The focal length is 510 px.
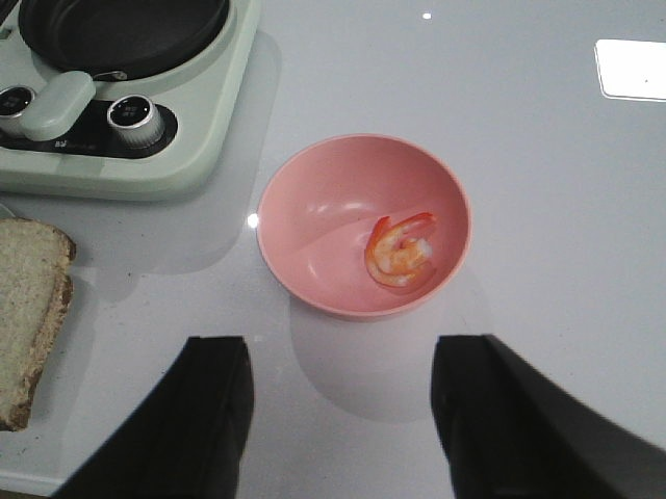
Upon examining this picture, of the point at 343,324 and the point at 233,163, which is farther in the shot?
the point at 233,163

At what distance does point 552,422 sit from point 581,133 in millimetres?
399

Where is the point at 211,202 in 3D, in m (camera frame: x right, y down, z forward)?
(-0.093, -0.028, 0.403)

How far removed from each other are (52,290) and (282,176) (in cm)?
16.5

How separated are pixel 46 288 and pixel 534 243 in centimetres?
33.4

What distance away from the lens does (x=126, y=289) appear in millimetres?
370

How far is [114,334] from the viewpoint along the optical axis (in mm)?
354

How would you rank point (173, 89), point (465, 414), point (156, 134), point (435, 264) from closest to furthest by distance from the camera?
point (465, 414), point (435, 264), point (156, 134), point (173, 89)

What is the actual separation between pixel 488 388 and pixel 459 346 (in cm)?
1.4

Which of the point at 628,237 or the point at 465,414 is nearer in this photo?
the point at 465,414

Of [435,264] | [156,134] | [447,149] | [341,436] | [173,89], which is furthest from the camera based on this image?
[447,149]

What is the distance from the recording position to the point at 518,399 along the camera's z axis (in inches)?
3.53

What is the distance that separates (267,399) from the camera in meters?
0.325

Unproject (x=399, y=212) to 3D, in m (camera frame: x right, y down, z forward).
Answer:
(0.050, -0.018, 0.370)

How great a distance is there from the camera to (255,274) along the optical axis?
1.214ft

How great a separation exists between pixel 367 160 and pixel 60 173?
21.0cm

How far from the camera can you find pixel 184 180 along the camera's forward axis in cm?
35.6

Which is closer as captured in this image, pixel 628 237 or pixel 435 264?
pixel 435 264

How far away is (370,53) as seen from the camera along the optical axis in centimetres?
48.2

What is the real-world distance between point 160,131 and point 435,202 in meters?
0.196

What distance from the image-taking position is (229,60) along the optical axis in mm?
398

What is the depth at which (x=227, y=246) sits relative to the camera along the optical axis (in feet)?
1.257

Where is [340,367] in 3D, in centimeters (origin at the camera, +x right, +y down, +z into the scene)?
(0.7, 8.4, 33.3)
